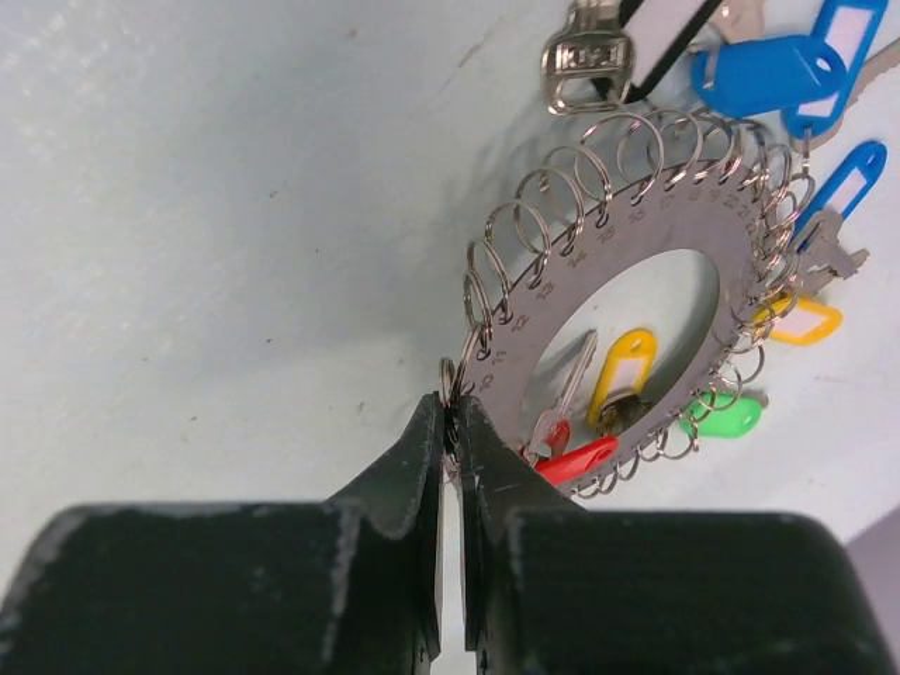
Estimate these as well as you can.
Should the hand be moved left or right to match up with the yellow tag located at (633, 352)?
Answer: With the gripper as reference, the yellow tag located at (633, 352) sits to the right.
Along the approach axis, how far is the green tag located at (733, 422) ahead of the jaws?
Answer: Ignoring sideways offset, the green tag located at (733, 422) is ahead of the fingertips along the gripper's pointing direction by 5.1 cm.
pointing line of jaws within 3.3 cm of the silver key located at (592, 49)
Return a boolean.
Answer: False
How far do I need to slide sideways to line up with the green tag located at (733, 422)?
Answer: The left/right gap between the gripper fingers and the green tag located at (733, 422) measures 13.2 cm right.
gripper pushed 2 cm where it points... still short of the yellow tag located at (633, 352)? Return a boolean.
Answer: True
